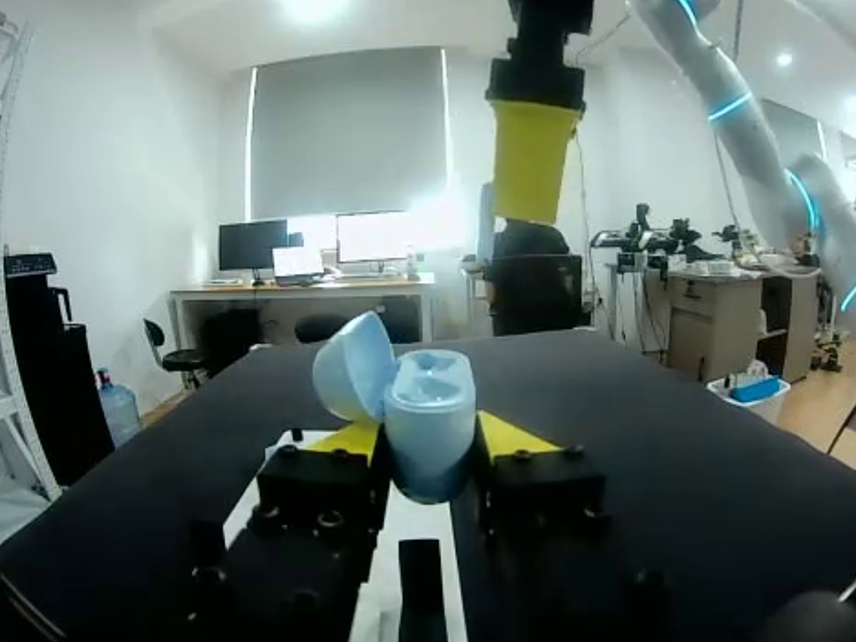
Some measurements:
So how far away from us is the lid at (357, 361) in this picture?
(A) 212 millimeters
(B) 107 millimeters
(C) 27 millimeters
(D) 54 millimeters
B
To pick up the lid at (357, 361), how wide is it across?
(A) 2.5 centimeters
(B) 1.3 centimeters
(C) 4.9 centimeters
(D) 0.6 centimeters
A
